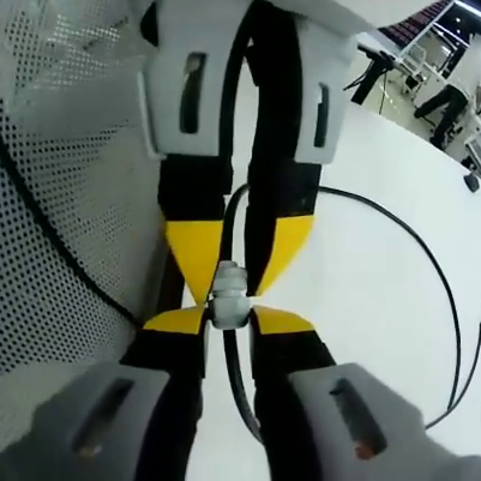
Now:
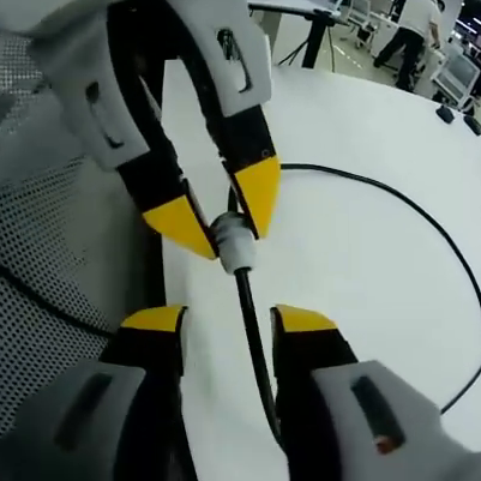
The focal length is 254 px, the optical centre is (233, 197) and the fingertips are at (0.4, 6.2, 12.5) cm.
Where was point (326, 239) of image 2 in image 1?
[345, 265]
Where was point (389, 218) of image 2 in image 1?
[403, 262]
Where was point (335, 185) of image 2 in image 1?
[363, 220]
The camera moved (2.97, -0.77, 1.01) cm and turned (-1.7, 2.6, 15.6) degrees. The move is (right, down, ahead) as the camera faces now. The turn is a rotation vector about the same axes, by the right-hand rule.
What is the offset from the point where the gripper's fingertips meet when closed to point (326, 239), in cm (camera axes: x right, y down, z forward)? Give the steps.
Same point in image 1: (345, 265)
Lens distortion: too large to triangulate
Estimated depth ≈ 24.5 cm
Right of the camera ≈ 9.6 cm
Down from the camera ≈ 4.3 cm
From the fingertips = (right, down, depth) - fingertips = (9.6, 4.3, 24.5) - (0.4, 6.2, 12.5) = (9.2, -1.9, 12.0) cm
Between the fingers? no
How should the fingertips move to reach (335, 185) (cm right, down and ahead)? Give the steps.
Same point in image 1: (363, 220)
Lens distortion: too large to triangulate
Estimated depth ≈ 29.3 cm
Right of the camera ≈ 12.5 cm
Down from the camera ≈ -1.4 cm
From the fingertips = (right, down, depth) - fingertips = (12.5, -1.4, 29.3) - (0.4, 6.2, 12.5) = (12.1, -7.6, 16.8) cm
Between the fingers? no
